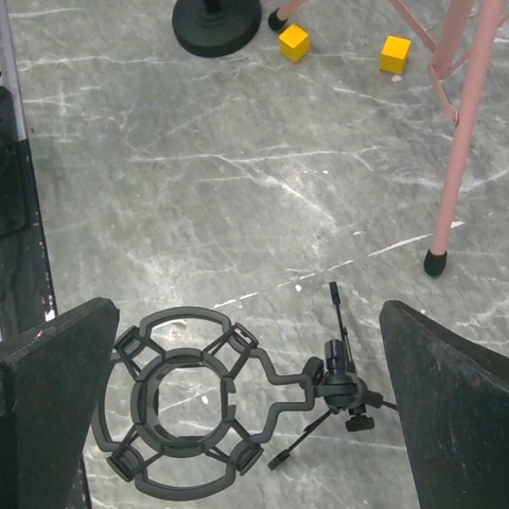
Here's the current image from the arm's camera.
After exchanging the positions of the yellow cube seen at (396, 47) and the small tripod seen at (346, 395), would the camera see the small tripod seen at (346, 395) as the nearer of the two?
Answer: no
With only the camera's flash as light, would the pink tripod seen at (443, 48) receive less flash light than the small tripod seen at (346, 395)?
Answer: yes
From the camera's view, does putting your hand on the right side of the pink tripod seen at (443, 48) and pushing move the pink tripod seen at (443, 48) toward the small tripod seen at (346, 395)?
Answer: yes
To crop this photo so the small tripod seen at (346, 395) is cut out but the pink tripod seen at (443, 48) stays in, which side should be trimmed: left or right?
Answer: left
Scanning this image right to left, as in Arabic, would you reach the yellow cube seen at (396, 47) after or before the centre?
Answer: before
